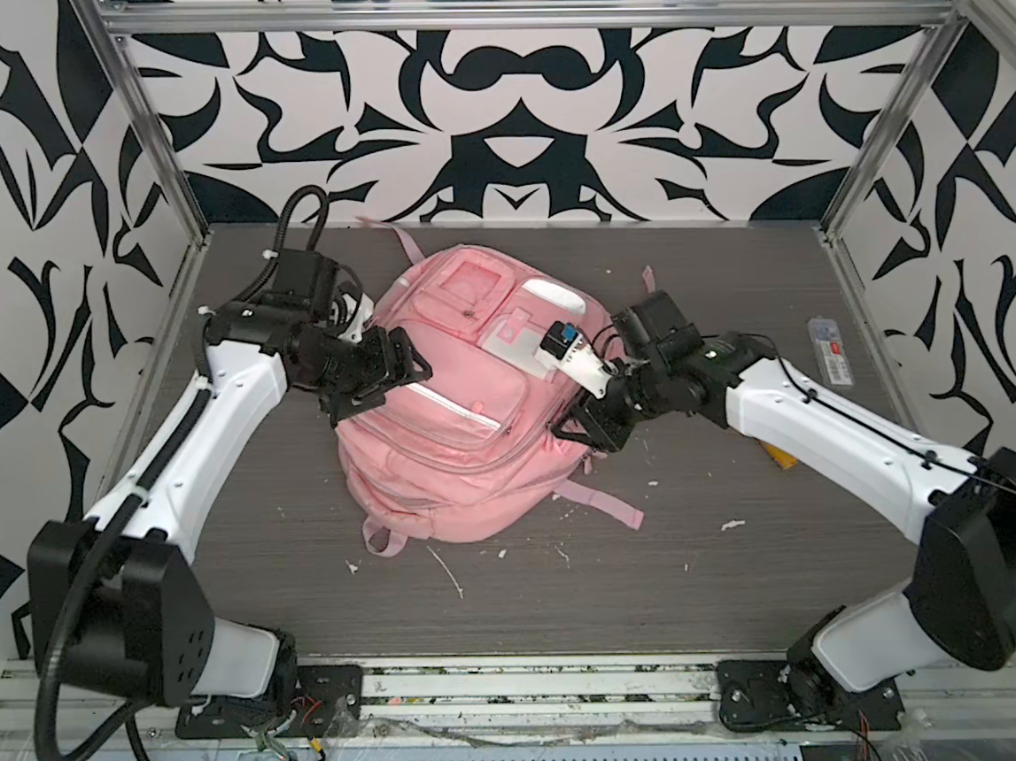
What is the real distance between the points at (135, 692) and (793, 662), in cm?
61.3
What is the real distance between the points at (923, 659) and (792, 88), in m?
0.843
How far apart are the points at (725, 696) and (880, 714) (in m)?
0.168
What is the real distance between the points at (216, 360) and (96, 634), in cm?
20.4
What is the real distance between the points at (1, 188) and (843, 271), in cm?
131.7
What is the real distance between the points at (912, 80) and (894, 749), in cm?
90.1
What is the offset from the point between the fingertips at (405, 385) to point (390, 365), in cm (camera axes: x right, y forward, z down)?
-0.4, -9.5, -3.5
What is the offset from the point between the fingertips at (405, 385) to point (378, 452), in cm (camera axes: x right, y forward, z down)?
-3.9, 4.2, 9.2
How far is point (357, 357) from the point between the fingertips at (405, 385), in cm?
11.4
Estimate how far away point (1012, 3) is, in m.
0.878
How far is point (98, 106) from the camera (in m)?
1.007
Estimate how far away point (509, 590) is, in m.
0.840
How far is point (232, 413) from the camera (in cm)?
51.4
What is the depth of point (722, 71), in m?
1.057
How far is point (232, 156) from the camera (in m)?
1.164
